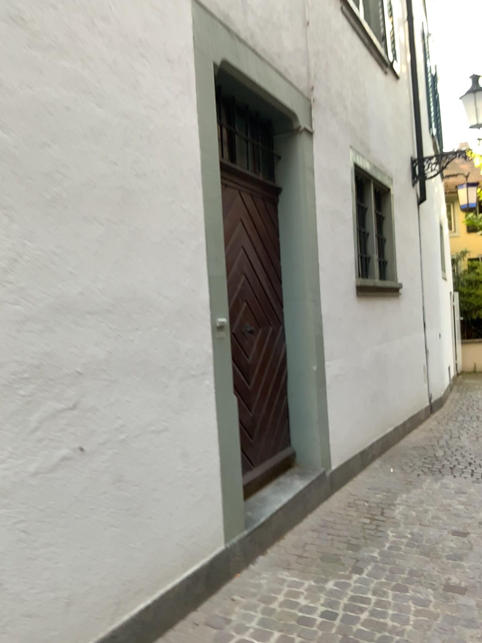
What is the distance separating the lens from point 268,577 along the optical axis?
2855 millimetres

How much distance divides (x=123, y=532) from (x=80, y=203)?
1.36 m

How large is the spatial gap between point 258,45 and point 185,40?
3.29 ft

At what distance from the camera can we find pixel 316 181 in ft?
14.8

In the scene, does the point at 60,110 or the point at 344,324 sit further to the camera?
the point at 344,324

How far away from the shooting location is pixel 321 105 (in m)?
4.75

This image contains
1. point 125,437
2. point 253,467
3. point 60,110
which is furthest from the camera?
point 253,467

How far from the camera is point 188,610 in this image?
2.53m

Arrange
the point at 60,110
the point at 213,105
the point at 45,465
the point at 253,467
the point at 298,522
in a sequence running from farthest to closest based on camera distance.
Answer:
the point at 253,467, the point at 298,522, the point at 213,105, the point at 60,110, the point at 45,465

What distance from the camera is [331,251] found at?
4.73 m

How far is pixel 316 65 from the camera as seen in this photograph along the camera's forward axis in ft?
15.5

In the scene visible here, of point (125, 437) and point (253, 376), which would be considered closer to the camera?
point (125, 437)

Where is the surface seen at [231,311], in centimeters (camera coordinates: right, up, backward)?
(-6, 2, -368)

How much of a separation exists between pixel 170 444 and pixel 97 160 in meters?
1.33

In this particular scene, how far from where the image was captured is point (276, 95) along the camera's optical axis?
13.0 ft

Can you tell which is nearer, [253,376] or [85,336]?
[85,336]

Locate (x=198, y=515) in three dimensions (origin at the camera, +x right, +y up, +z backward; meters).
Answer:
(-0.21, -1.03, -2.76)

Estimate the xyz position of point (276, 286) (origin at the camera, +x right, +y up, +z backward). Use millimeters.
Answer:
(290, 225, -4316)

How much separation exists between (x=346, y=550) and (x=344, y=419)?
167 cm

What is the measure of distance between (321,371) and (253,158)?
1781mm

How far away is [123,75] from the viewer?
238cm

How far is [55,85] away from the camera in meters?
2.03

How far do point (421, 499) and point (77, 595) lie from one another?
9.40ft
